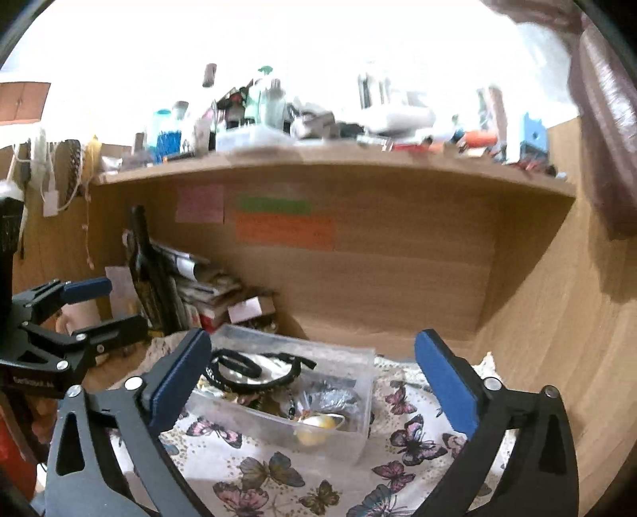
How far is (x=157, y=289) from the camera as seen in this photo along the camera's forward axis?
0.373m

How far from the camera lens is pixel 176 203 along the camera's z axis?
1.701ft

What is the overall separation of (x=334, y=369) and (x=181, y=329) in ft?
1.011

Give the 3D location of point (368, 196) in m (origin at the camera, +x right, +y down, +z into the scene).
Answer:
(0.100, -0.118, 0.414)

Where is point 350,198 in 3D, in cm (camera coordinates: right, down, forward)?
(6.7, -11.6, 42.3)

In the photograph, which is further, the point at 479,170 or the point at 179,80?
the point at 179,80

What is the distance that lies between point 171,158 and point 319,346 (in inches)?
13.48

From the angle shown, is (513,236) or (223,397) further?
(513,236)

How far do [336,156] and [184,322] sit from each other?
0.423 meters

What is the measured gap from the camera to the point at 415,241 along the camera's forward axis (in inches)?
16.25

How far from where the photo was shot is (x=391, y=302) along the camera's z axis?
1.480 feet

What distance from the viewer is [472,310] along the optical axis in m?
0.408

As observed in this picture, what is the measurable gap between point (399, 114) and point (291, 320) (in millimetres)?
432

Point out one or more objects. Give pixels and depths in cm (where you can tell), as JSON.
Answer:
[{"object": "black-and-white garment", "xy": [255, 368], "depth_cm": 28.4}, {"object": "clear plastic box", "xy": [279, 426]}, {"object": "dark bottle", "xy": [147, 278], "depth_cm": 35.8}, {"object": "butterfly-print cloth", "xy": [398, 449], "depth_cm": 23.5}]

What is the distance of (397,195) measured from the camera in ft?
1.312

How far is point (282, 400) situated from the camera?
0.292 meters

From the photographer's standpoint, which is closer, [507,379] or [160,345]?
[507,379]

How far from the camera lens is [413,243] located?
0.414 meters
